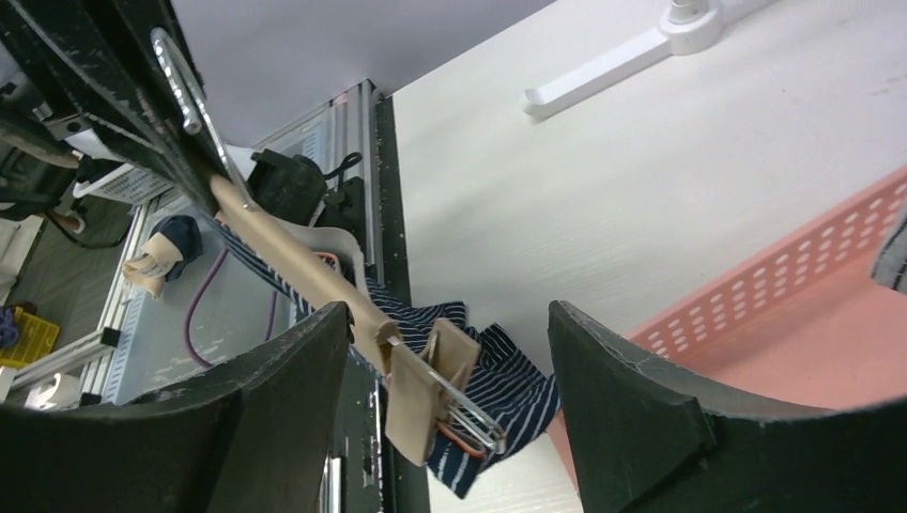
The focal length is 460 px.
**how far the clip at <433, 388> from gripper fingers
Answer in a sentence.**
The straight-line distance between the gripper tips and the clip at <433, 388> is 25 mm.

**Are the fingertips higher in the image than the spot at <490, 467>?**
Yes.

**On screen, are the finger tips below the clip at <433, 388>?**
No.

